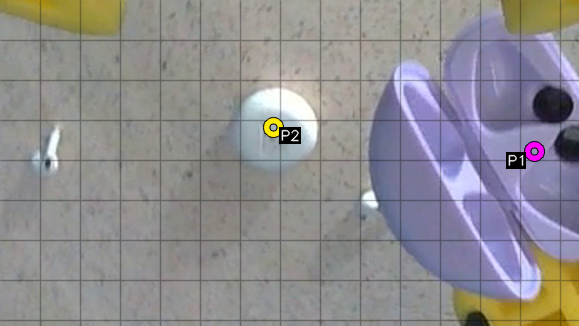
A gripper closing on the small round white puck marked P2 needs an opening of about 4.8 cm.
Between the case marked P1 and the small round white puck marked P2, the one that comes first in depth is the case.
